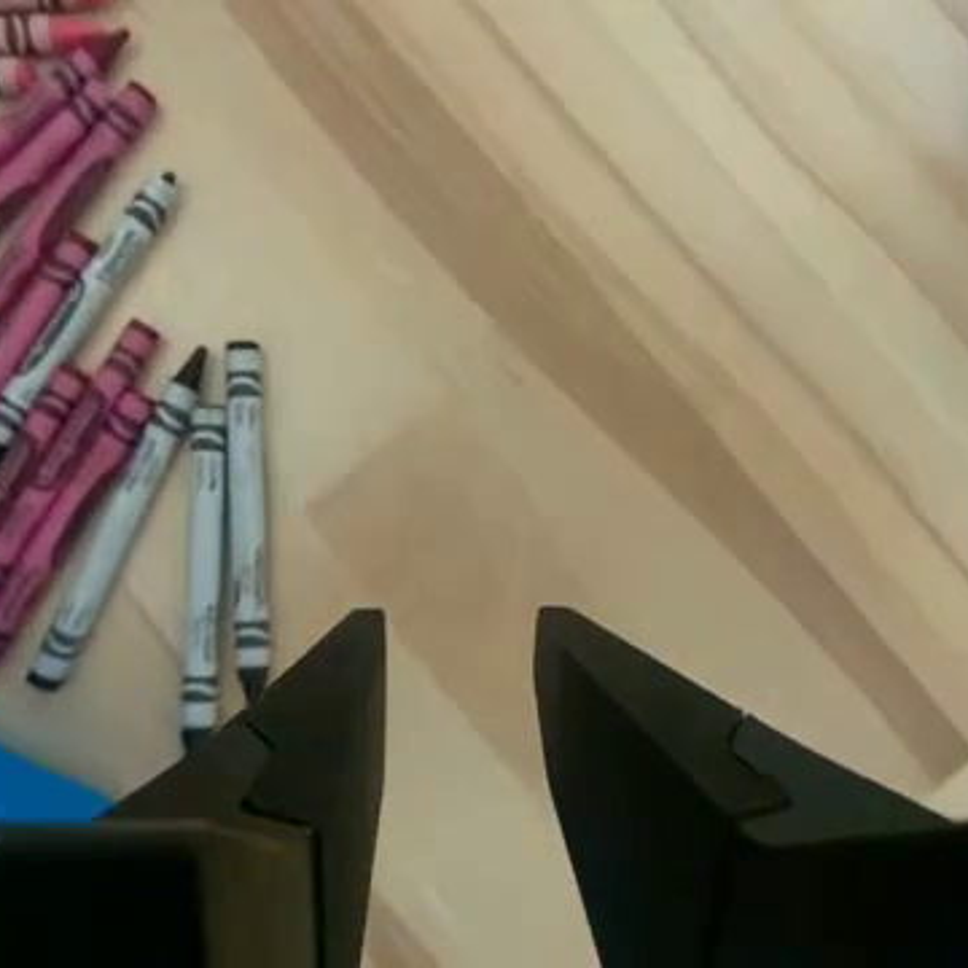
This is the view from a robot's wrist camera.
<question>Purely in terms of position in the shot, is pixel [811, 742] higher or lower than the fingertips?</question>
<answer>lower</answer>
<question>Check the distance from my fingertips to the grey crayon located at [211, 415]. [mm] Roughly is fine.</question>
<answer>122</answer>
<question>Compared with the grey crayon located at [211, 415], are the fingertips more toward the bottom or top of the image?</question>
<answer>bottom</answer>
